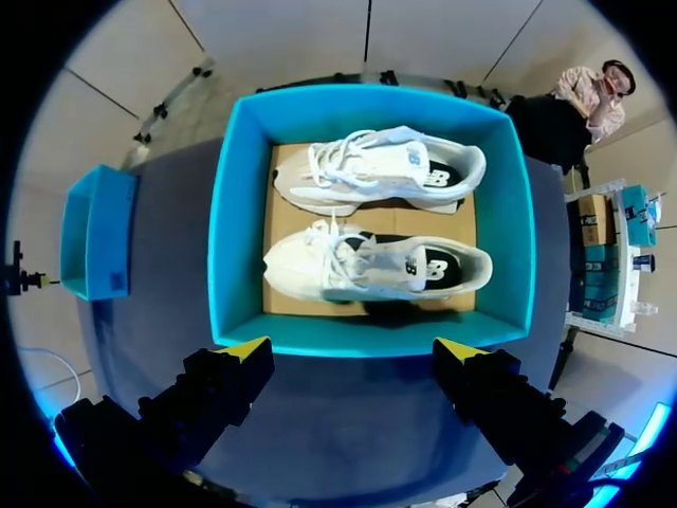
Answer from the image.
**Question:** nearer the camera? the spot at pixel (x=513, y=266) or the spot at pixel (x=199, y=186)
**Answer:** the spot at pixel (x=513, y=266)

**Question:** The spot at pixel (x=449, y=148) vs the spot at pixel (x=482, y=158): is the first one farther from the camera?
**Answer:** yes

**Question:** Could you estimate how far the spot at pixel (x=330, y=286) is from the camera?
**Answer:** 242 mm

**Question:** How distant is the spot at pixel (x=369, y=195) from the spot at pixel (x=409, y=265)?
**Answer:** 104 mm

